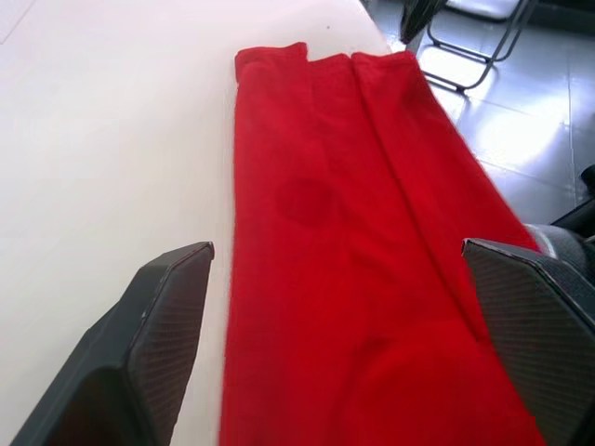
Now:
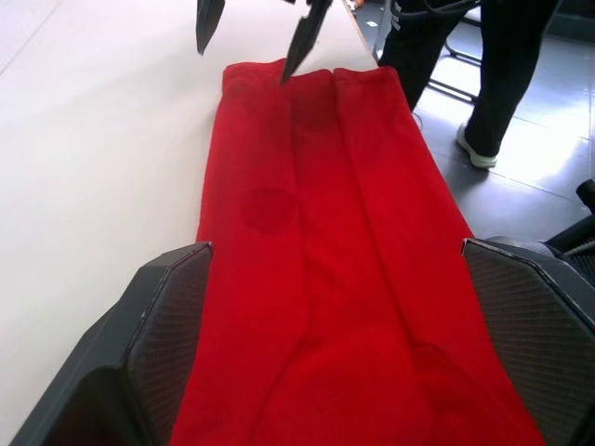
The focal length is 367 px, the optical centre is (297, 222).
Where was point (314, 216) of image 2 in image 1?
[354, 206]
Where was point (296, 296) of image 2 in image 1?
[349, 293]
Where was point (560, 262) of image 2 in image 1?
on the gripper
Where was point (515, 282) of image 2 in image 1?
on the gripper
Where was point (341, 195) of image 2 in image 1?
[378, 184]
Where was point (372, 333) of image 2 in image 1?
[434, 328]
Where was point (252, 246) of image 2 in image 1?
[294, 241]
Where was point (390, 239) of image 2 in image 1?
[435, 229]
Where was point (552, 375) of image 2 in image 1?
on the gripper
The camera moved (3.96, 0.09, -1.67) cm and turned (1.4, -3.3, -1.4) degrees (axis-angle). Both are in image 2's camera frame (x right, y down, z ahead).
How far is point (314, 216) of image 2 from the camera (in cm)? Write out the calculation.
Match in image 1: (354, 206)
Lens distortion: small
With the camera's turn undone = (354, 206) rotated by (-1.4, 3.3, 1.4) degrees = (376, 217)
Disparity in x = 376 − 314 = 62 px
Pixels from centre = 376 − 297 = 79 px
Depth = (focal length × move right − pixels from centre × move ahead) / disparity = (367 × 3.96 − 79 × (-1.67)) / 62 = (1453.32 − (-131.93)) / 62 = 1585.25 / 62 = 25.6 cm
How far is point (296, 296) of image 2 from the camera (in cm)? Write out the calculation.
Match in image 1: (349, 293)
Lens distortion: small
With the camera's turn undone = (349, 293) rotated by (-1.4, 3.3, 1.4) degrees = (369, 305)
Disparity in x = 369 − 296 = 73 px
Pixels from centre = 369 − 297 = 72 px
Depth = (focal length × move right − pixels from centre × move ahead) / disparity = (367 × 3.96 − 72 × (-1.67)) / 73 = (1453.32 − (-120.24)) / 73 = 1573.56 / 73 = 21.6 cm
